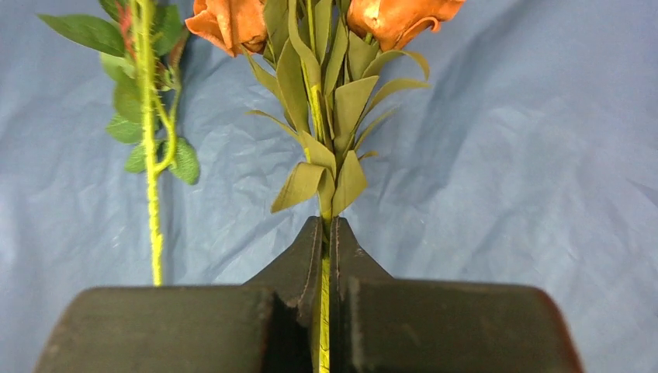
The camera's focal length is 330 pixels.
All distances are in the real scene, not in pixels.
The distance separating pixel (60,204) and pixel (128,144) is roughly 7 centimetres.
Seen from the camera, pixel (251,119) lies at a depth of 21 centimetres.
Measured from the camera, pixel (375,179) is 19 centimetres away.
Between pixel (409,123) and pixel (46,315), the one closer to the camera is pixel (409,123).
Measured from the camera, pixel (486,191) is 18 centimetres away.
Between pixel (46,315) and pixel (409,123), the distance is 27 centimetres.
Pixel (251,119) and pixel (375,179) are 9 centimetres apart.
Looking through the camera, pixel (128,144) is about 22 centimetres away.
